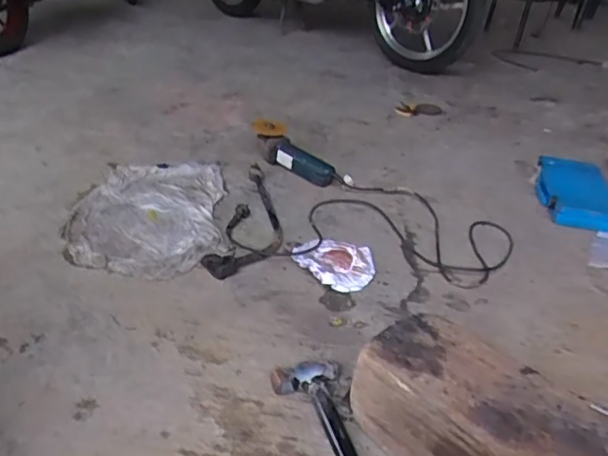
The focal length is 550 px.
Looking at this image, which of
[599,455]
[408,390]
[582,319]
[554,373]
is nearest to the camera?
[599,455]

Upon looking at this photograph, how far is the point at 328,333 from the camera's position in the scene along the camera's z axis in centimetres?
99.9

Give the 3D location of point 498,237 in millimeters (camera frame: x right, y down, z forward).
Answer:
(475, 23, 1375)

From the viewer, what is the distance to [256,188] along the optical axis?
56.99 inches

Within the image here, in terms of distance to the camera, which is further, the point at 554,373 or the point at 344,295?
the point at 344,295

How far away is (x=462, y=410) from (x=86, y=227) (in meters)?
0.922

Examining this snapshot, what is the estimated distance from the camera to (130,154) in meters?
1.588

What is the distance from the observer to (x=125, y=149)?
162.5 centimetres

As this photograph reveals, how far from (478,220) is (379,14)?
1.589m

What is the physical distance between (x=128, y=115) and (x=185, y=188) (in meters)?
0.595

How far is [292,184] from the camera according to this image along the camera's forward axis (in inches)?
58.71

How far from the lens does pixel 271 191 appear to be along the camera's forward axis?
1440 millimetres

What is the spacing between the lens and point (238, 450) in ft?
2.528

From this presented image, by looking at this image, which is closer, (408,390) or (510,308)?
(408,390)

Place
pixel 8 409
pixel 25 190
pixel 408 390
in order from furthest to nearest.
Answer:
pixel 25 190 → pixel 8 409 → pixel 408 390

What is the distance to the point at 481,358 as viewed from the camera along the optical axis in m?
0.747

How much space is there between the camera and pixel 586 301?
3.734ft

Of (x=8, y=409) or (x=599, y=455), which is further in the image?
(x=8, y=409)

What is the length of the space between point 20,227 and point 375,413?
89.5 centimetres

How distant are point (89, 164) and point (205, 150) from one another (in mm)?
332

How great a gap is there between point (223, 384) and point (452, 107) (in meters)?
1.768

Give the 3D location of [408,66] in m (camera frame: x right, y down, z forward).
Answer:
(0.481, -0.743, 2.577)

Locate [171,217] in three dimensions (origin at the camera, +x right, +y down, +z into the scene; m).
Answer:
(-0.314, -0.024, 1.304)
